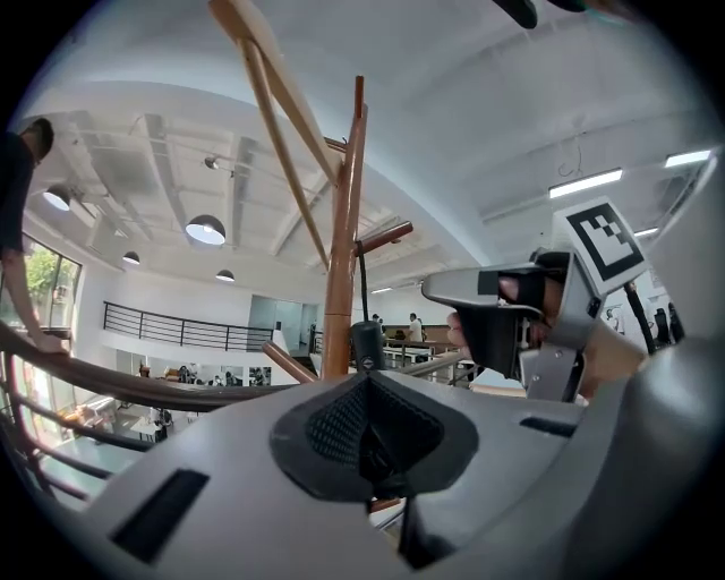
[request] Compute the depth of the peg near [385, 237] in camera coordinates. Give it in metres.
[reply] about 0.22m
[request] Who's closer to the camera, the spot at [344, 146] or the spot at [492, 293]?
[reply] the spot at [492, 293]
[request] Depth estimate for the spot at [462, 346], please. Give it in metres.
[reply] about 0.16m
